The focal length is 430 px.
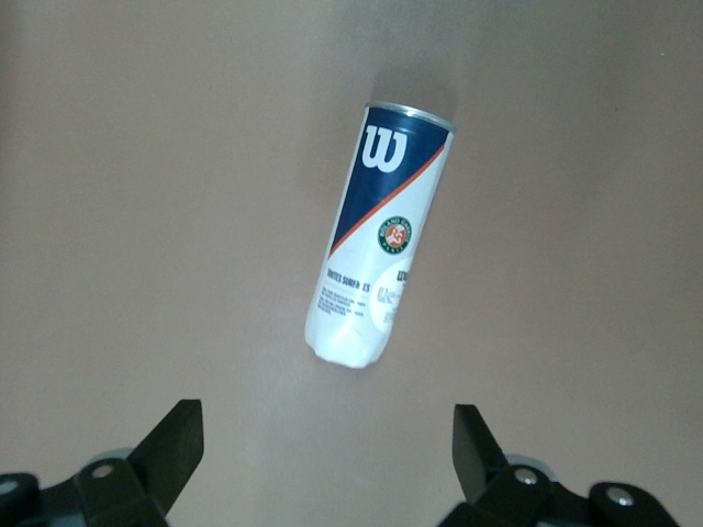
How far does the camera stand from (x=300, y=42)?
1.210 feet

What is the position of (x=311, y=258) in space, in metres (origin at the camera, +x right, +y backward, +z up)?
(-0.041, -0.406, 0.009)

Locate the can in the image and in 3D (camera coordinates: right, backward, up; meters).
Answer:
[376, 239], at (0.016, -0.330, 0.022)

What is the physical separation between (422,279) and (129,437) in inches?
13.71

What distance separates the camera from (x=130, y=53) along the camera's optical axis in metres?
0.371

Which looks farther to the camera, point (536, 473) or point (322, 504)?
point (322, 504)

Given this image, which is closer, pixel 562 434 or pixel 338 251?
pixel 338 251

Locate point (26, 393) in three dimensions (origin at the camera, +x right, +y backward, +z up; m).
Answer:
(-0.339, -0.436, -0.130)

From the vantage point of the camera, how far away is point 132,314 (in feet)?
1.372

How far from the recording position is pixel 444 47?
1.210 ft

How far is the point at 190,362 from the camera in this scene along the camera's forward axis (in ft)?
1.404

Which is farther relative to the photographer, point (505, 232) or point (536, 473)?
point (505, 232)

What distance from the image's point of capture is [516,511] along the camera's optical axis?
9.0cm

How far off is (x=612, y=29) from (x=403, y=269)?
0.277 m

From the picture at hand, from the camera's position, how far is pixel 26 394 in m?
0.436

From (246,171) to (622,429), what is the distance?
46.0 centimetres

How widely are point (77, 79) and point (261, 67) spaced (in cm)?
16.5

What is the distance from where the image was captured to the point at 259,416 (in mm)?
439
